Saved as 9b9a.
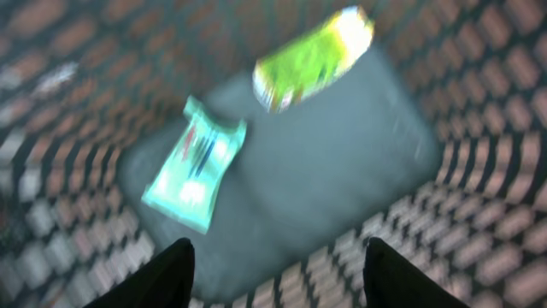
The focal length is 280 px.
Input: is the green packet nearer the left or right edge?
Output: Left
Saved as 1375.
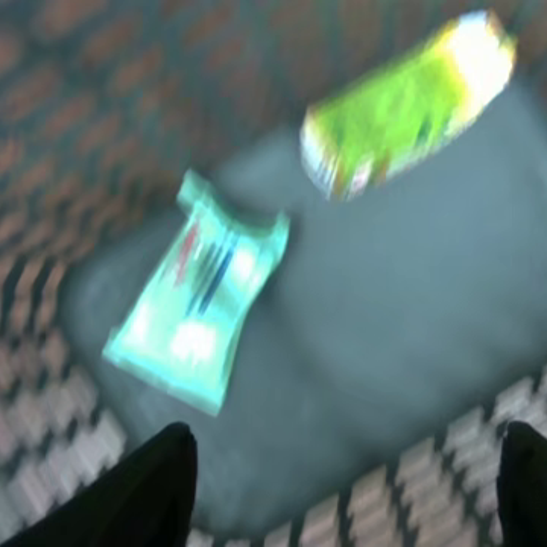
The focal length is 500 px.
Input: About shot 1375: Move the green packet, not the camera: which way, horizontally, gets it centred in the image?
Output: Right
